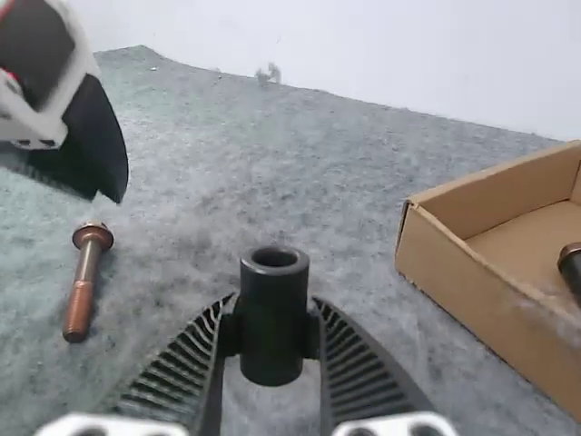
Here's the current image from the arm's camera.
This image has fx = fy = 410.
[request] In this picture, how far from the camera is the black sleeve? Report lengths in millimetres. Leave out the unit.
[reply] 110
[request] Okay, and how long is the black sleeve? Report lengths in millimetres. Leave out the unit.
[reply] 40
[request] How wide does the hand have to open to take the black sleeve? Report lengths in millimetres. Leave out the unit.
[reply] 20
[request] How far is the black sleeve seen at [272, 309] to the bolt seen at [83, 284]? Report lengths in millimetres. Leave out the unit.
[reply] 124
